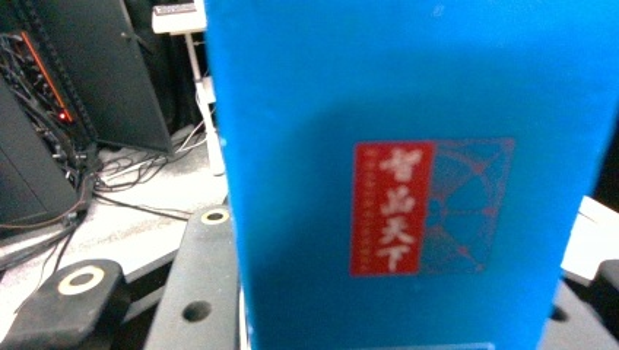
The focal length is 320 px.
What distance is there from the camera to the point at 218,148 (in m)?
1.776

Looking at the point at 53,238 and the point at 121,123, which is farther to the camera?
the point at 121,123

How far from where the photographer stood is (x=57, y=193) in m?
1.293

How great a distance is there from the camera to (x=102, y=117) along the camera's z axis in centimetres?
161.3

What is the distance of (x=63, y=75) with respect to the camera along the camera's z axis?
1.503 m

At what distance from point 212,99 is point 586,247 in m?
1.742

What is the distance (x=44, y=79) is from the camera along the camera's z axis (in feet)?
4.855

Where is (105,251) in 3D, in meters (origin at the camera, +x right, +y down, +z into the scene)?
(-0.809, 0.304, 1.250)

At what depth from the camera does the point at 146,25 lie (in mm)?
1397

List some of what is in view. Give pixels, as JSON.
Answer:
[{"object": "blue book", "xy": [408, 168]}]

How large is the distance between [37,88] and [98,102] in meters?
0.244

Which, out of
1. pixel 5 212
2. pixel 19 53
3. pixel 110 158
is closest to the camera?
pixel 5 212

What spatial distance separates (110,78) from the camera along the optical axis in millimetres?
1416

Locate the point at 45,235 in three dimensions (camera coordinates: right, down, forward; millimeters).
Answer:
(-1090, 250, 1300)

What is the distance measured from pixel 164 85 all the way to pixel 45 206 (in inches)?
29.57

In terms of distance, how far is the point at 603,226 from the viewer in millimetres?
404

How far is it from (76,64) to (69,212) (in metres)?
0.675

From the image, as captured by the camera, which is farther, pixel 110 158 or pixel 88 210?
pixel 110 158
